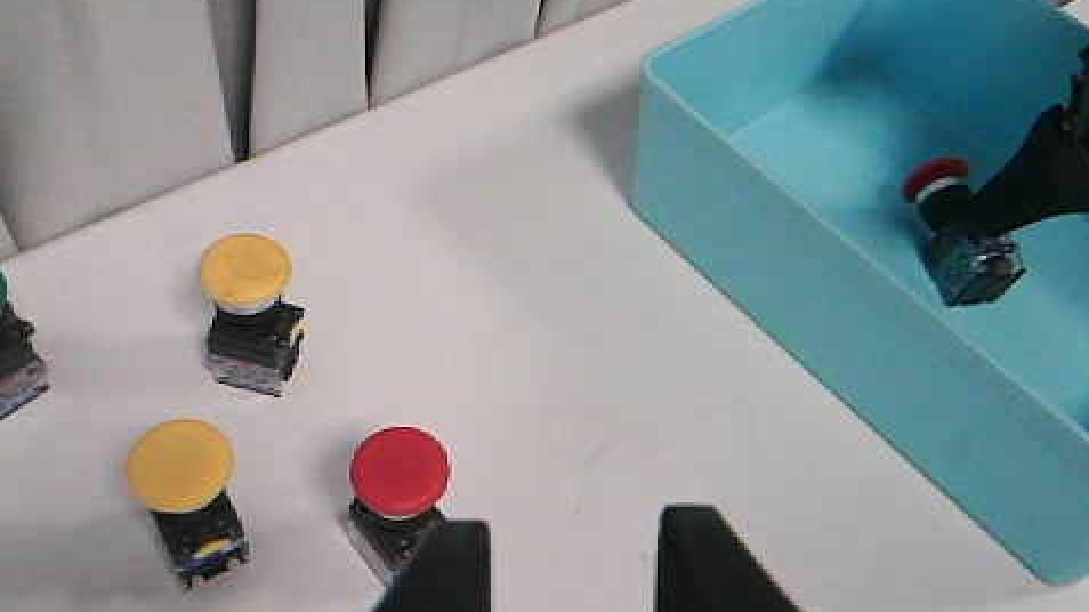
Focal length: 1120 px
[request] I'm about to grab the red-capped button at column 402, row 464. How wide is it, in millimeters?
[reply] ~38 millimeters
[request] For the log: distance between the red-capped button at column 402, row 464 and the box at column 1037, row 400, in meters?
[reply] ~0.261 meters
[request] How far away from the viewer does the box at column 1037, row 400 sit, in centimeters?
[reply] ~46.7 centimeters
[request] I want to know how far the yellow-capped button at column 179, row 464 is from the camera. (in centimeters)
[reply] ~42.5 centimeters
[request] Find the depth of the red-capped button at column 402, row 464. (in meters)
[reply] ~0.439 meters
